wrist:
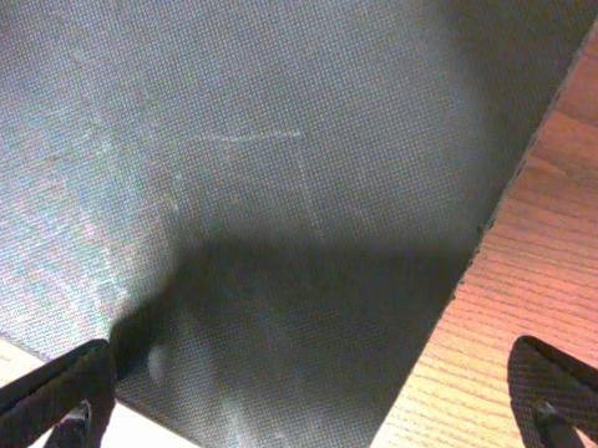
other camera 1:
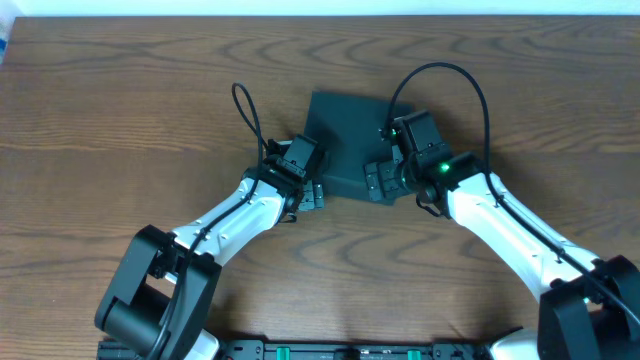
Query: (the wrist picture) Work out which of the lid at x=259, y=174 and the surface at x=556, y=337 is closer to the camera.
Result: The lid at x=259, y=174
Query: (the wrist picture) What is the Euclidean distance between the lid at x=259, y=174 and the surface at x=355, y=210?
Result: 2.4 cm
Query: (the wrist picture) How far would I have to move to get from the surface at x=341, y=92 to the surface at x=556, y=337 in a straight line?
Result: 14.1 cm
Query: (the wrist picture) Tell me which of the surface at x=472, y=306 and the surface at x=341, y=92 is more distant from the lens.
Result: The surface at x=472, y=306
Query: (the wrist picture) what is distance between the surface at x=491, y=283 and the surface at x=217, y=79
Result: 13.5 cm
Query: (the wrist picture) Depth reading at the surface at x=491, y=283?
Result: 16.6 cm
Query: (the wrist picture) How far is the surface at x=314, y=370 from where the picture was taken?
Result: 9.6 cm
